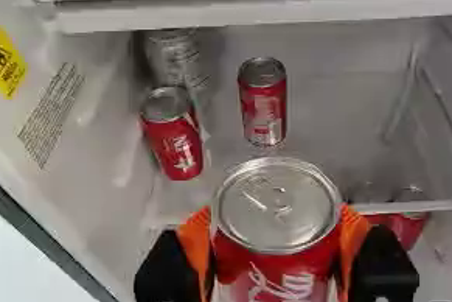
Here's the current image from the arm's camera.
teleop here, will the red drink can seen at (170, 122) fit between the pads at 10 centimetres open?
yes

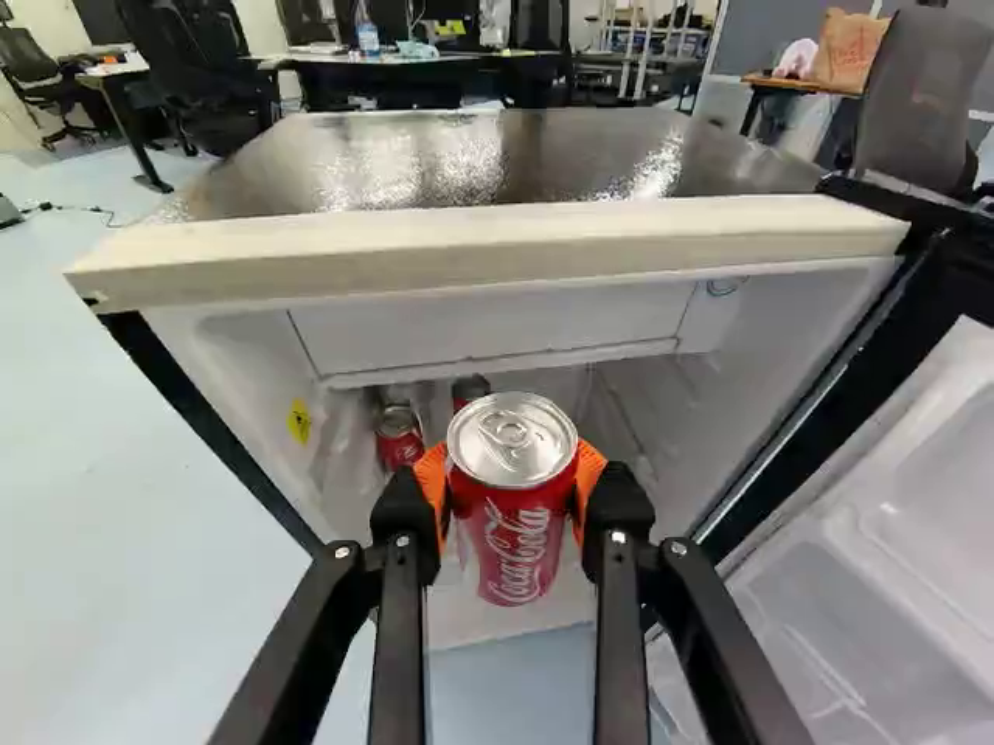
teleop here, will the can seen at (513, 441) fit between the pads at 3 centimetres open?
no

